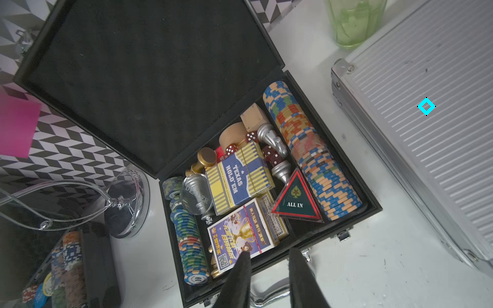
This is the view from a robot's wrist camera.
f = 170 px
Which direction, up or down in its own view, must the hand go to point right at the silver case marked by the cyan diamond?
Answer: I'd say up.
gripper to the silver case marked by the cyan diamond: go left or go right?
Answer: From what I can see, right.
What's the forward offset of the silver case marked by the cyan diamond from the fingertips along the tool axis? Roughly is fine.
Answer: 3 inches from the fingertips.
